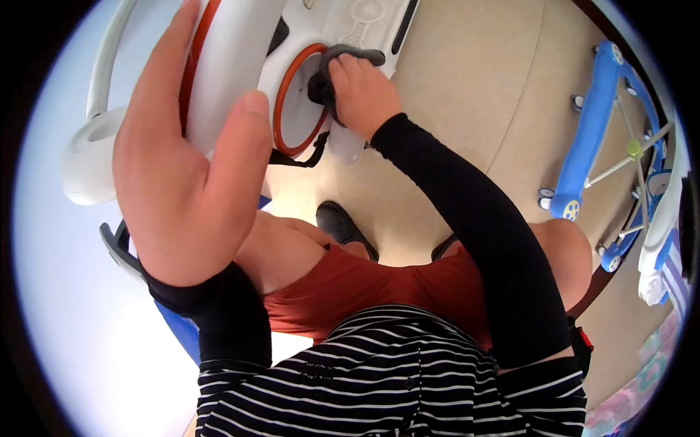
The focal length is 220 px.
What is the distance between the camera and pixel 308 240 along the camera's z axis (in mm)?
368

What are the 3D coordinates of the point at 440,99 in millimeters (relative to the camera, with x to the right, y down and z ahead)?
(215, -322, 468)

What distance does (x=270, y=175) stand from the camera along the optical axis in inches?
27.06

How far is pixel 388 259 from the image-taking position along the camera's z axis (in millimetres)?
716

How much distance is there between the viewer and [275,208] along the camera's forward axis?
731 millimetres

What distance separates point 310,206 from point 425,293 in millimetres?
441

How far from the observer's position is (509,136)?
1.478ft

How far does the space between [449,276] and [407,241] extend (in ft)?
0.958

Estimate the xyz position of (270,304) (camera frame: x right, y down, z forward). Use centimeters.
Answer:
(-13.2, 12.0, 31.9)

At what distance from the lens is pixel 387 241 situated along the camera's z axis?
2.254 ft

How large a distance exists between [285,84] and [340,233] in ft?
1.522

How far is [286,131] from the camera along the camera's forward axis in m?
0.391

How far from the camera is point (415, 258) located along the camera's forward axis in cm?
69.0

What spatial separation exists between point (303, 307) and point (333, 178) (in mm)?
399

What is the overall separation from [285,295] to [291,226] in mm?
117

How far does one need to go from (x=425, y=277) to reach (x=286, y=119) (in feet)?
1.388

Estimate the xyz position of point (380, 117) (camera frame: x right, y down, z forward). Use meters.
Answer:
(0.035, -0.148, 0.276)

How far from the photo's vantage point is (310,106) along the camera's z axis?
373 mm
